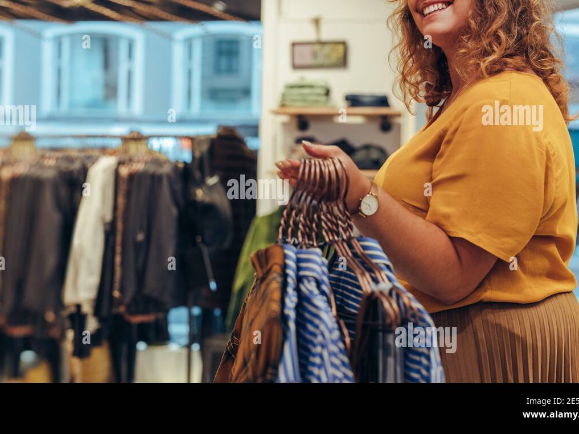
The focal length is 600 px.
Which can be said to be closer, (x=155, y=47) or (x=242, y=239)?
(x=242, y=239)

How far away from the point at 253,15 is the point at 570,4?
1.74 metres

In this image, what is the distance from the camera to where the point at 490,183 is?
0.84m

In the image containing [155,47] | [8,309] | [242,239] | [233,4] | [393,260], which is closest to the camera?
[393,260]

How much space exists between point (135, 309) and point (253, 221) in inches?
26.4

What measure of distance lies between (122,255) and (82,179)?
40 cm

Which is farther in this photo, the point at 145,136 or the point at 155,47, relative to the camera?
the point at 155,47

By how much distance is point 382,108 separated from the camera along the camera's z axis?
122 inches

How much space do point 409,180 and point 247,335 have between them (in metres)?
0.39

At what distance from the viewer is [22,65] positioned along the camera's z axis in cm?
671

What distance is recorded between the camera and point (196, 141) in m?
2.83

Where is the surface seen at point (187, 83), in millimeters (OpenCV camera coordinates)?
(-1214, -1586, 7106)

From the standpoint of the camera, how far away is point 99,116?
7.14 metres

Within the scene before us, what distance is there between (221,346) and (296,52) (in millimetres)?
1662

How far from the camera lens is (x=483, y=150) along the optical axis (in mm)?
841

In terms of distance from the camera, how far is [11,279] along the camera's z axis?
266cm

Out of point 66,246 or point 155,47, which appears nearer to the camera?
point 66,246

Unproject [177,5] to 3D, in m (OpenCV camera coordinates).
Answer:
(-0.71, -1.33, 3.76)

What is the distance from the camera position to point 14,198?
8.81ft

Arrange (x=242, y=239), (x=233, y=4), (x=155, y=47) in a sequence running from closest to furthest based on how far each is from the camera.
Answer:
(x=242, y=239) < (x=233, y=4) < (x=155, y=47)

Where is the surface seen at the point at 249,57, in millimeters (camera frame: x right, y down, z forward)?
(-497, -1961, 7355)

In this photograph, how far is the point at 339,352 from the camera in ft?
2.36

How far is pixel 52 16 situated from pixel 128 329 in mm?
2152
